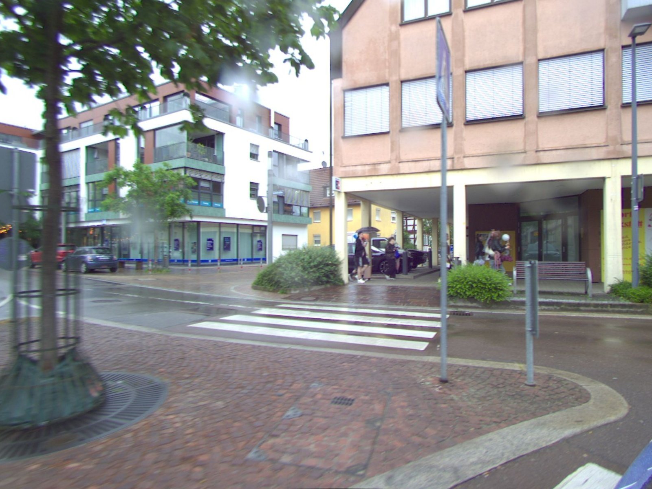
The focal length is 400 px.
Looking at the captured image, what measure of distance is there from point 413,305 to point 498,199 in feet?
29.0

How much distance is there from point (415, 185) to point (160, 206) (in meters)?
16.6

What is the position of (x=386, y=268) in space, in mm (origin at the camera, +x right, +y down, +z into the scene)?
(2267, 877, 15078)

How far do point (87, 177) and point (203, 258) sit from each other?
12834mm

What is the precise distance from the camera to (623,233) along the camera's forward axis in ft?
41.6

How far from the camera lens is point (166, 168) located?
2723 cm

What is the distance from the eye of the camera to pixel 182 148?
26510 mm

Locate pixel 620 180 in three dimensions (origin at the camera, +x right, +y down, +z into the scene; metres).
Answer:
(7.80, -1.64, 10.42)

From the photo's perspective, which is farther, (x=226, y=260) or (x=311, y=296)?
(x=226, y=260)

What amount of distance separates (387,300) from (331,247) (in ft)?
11.9

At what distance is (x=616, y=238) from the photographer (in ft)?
34.3

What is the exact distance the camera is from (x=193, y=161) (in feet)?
87.8

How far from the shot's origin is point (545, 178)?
11.2 m

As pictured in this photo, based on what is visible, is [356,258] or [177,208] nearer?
[356,258]

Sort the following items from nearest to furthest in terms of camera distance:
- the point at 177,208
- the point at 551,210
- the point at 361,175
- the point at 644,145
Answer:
the point at 644,145 < the point at 361,175 < the point at 551,210 < the point at 177,208

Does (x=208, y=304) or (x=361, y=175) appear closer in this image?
(x=208, y=304)

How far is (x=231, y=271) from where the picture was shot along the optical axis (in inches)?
980

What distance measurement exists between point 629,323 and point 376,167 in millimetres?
7920

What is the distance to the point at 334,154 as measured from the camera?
45.1 ft

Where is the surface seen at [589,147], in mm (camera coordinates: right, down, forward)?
(7108, -2504, 10631)

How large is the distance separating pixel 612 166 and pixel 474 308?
17.7ft

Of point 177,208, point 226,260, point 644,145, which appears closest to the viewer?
point 644,145

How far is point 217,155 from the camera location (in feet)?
95.1
